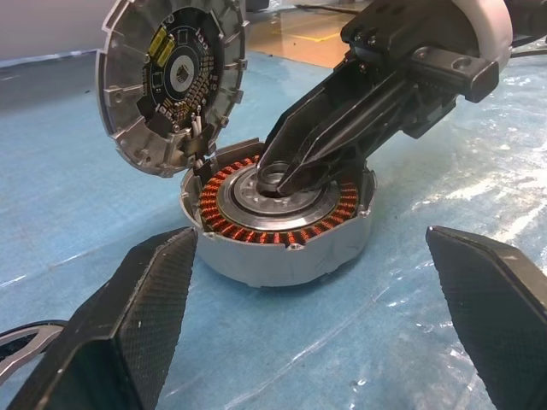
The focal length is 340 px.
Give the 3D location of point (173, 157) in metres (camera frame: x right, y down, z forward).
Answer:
(-0.050, -0.026, 0.163)

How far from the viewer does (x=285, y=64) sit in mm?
451

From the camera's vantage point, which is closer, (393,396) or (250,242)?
(393,396)

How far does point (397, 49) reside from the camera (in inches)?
5.34

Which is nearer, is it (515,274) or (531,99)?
(515,274)

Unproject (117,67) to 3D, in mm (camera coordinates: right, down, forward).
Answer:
(-58, -53, 121)

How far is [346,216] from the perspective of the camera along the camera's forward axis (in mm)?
150

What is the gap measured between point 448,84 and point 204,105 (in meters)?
0.112

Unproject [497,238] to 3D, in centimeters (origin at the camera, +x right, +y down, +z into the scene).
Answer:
(11.8, 1.5, 17.5)

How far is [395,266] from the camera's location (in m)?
0.163

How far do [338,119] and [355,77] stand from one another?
4.2 cm

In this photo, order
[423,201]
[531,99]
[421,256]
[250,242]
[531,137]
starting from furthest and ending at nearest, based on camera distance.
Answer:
[531,99] → [531,137] → [423,201] → [421,256] → [250,242]

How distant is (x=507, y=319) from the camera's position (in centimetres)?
6.9

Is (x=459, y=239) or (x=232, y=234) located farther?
(x=232, y=234)

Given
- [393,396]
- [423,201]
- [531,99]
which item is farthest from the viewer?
[531,99]

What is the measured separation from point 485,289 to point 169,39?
14.2cm

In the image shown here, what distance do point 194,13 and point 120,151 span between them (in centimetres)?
6.7

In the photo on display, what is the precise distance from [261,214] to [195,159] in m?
0.052

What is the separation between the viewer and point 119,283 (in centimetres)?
6.9

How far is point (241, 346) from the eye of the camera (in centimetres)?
13.3

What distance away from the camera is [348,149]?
14.5cm

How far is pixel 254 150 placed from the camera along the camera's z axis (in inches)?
7.63

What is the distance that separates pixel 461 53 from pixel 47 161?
0.291 metres
